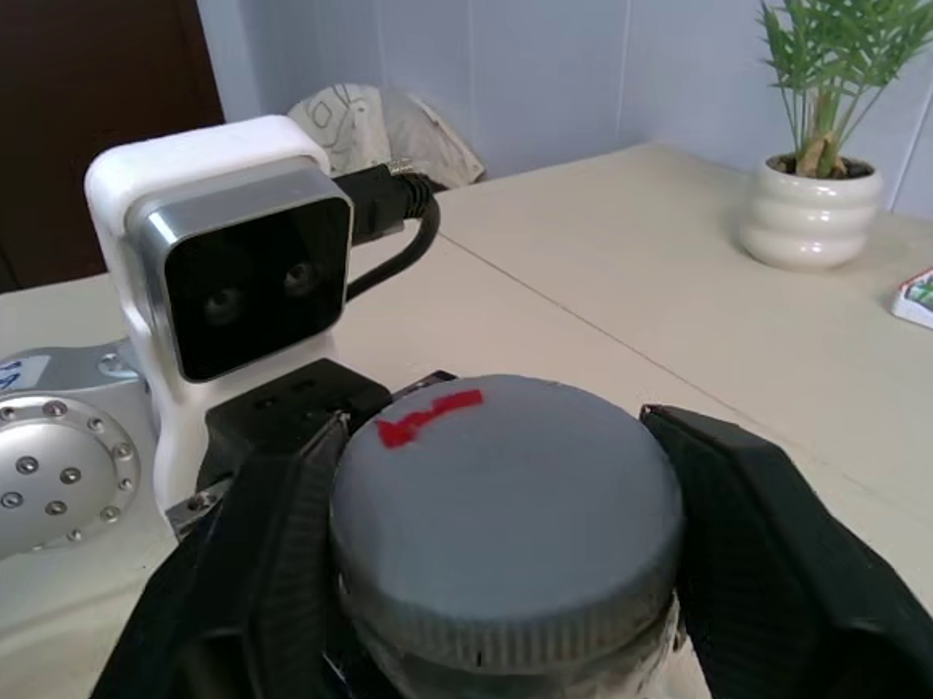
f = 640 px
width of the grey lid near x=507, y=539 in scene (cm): 4
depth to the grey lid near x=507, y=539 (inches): 3
